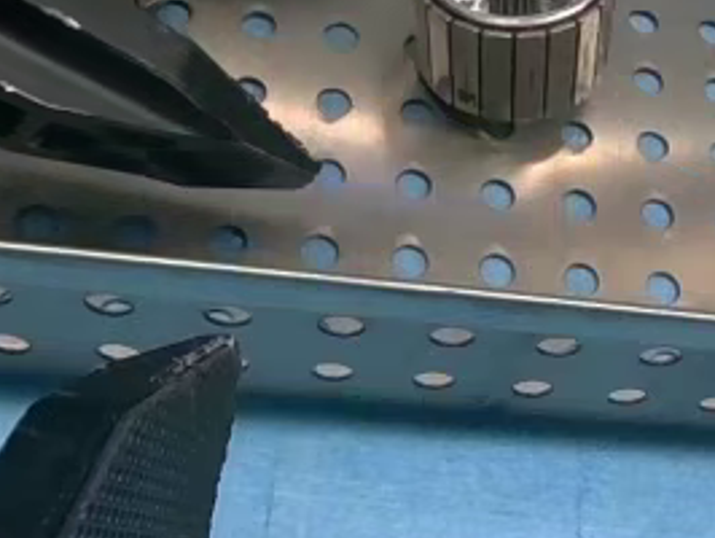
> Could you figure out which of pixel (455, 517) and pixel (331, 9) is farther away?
pixel (331, 9)
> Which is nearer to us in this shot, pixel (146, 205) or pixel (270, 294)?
pixel (270, 294)
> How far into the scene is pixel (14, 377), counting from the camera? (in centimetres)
16.3cm
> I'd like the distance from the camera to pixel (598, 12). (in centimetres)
17.1cm
